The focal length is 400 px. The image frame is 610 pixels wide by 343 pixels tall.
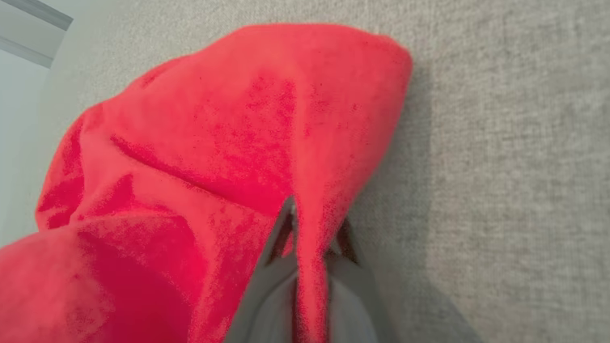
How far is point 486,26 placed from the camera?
0.098 m

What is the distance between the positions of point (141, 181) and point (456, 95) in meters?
0.109

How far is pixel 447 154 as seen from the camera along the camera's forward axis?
97 millimetres

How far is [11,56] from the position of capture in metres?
0.806

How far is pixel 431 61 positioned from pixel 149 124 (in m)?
0.096

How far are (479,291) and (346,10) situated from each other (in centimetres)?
9.7

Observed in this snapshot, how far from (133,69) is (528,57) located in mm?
248

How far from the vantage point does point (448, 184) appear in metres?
0.095

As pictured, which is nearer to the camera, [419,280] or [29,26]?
[419,280]

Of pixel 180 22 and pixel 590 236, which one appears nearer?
pixel 590 236

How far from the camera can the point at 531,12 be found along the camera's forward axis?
91 millimetres

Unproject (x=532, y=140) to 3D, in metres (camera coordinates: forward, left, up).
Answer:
(0.085, -0.048, 0.007)

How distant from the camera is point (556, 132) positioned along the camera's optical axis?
82 mm

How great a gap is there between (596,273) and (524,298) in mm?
14

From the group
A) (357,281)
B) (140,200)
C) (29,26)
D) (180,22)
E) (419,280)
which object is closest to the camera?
(357,281)

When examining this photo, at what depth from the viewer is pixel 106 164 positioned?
159mm

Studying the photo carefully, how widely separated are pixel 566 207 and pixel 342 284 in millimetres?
47

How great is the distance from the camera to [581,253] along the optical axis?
0.244ft

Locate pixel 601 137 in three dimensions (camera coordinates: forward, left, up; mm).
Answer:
(76, -57, 7)

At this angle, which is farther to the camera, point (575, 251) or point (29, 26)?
point (29, 26)

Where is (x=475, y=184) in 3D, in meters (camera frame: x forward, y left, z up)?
(0.091, -0.039, -0.003)

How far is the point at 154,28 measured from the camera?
0.262m

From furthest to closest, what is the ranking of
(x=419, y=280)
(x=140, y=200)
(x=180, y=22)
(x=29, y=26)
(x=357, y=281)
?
(x=29, y=26) > (x=180, y=22) > (x=140, y=200) > (x=419, y=280) > (x=357, y=281)
